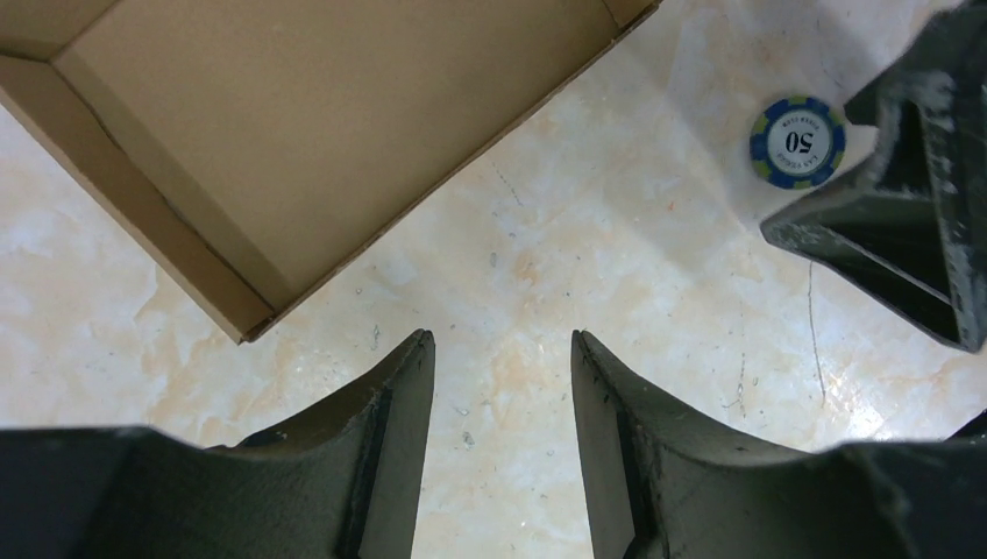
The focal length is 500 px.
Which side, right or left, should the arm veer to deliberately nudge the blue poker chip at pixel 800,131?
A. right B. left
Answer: A
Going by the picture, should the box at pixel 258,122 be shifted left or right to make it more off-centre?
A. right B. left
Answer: B
